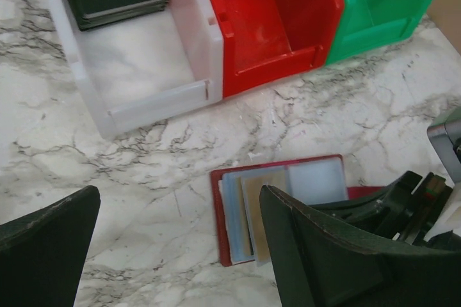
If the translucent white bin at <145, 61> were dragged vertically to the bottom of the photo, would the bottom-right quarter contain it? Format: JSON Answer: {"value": "no"}
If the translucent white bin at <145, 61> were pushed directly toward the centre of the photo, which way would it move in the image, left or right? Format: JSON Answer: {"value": "right"}
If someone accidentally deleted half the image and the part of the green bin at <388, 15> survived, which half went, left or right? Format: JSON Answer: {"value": "left"}
